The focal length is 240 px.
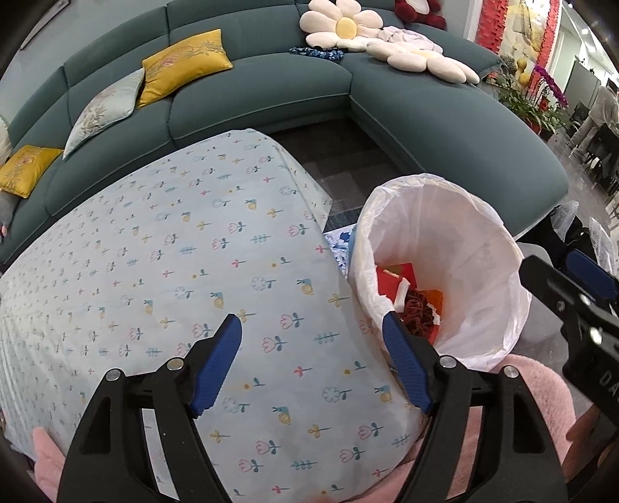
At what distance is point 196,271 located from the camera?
0.259 m

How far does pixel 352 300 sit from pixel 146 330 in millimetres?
239

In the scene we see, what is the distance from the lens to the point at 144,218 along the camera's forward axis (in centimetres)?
30.6

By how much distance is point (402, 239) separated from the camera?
0.388 meters

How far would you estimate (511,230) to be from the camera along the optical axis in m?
0.415

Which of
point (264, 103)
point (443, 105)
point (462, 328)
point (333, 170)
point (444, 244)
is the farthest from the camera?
point (333, 170)

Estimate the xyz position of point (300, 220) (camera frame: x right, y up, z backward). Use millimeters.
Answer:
(-12, 38, -290)

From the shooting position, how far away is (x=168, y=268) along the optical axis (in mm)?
261

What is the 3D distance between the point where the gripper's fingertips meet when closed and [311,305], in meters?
0.108

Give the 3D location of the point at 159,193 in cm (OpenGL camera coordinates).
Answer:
(-25.2, 9.7, -33.1)

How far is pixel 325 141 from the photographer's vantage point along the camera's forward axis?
1.074 meters

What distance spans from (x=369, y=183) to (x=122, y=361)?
96.5cm

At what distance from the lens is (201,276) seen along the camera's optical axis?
0.839 ft

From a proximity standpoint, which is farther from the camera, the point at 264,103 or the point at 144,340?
the point at 264,103

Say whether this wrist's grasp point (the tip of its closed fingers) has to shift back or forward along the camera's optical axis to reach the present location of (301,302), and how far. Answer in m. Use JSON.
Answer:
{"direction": "forward", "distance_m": 0.109}

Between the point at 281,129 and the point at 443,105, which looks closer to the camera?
the point at 443,105

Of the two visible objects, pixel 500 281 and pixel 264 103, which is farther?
pixel 264 103

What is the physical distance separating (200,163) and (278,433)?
40.5 centimetres

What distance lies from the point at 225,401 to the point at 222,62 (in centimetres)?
105.4

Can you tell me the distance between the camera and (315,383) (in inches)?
7.81

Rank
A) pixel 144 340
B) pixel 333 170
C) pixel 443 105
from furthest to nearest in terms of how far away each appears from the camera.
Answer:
pixel 333 170, pixel 443 105, pixel 144 340

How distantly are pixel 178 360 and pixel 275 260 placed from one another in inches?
7.70

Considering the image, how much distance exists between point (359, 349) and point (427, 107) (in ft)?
2.198

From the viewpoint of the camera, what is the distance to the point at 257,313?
234mm

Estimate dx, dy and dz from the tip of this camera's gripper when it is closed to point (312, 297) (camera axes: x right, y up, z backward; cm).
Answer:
(0.2, -1.2, -11.1)

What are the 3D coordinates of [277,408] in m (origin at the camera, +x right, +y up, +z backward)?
(-0.031, -0.146, -0.187)

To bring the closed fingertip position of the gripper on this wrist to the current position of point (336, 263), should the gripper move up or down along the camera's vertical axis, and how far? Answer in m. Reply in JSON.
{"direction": "up", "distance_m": 0.022}
